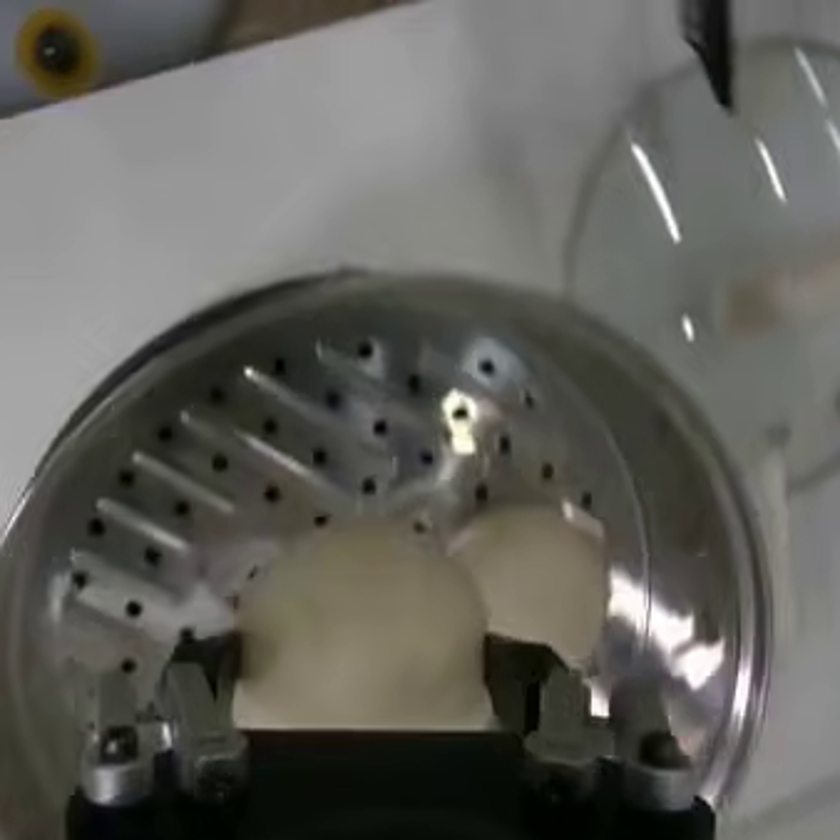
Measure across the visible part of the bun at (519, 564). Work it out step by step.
Actual size ≈ 6.6 cm
Endpoints: (461, 540), (605, 602)
Size in pixels = √((605 − 461)² + (602 − 540)²) = 157 px
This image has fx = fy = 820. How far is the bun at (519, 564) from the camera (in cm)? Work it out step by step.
Distance = focal length × actual size ÷ size in pixels = 820 × 6.6 ÷ 157 = 34.5 cm
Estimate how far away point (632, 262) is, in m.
0.504
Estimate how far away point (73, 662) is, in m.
0.328
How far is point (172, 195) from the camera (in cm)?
44.1
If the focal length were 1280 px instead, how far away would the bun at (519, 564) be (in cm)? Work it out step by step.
Distance = focal length × actual size ÷ size in pixels = 1280 × 6.6 ÷ 157 = 53.8 cm
